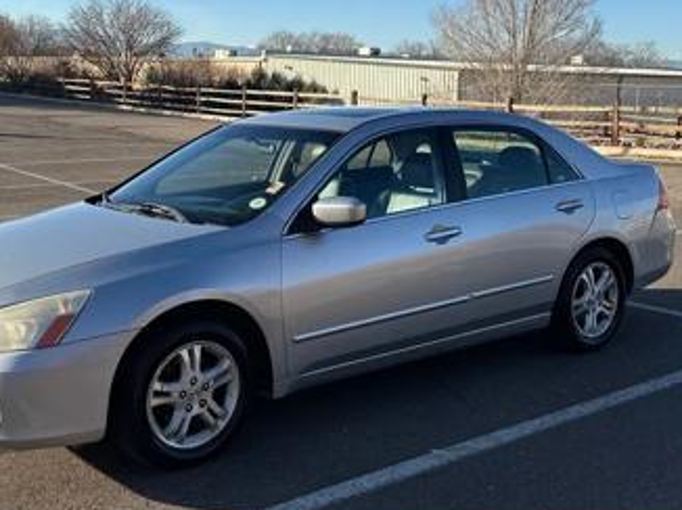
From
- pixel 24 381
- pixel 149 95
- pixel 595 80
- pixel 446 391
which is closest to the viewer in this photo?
pixel 24 381

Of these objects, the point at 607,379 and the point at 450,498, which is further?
the point at 607,379

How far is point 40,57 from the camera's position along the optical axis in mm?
55676

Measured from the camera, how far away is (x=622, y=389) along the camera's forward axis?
5.33 m

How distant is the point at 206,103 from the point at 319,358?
1234 inches

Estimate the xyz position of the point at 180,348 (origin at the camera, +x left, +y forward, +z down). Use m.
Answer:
(0.66, 3.99, 0.38)

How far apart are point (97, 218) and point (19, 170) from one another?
12509 mm

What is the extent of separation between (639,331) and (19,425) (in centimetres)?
434

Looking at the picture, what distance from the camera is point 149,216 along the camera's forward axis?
4.63m

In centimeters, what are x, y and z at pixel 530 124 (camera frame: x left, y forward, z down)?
(-114, 582, -79)

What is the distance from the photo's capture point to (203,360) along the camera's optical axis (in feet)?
13.5

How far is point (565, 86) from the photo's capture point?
51.6 meters

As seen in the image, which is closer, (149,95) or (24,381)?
(24,381)

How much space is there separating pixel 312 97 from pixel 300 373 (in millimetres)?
27235

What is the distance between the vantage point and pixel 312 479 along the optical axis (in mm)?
4105

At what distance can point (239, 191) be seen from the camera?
476cm

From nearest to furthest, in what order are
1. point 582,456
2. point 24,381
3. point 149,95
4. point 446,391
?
point 24,381 < point 582,456 < point 446,391 < point 149,95

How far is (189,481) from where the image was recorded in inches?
159

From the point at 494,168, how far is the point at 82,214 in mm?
2285

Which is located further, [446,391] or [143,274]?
[446,391]

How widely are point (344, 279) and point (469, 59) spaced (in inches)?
2048

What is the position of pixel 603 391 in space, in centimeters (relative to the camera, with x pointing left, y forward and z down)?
(-140, 528, 73)

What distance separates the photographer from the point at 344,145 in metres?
4.80
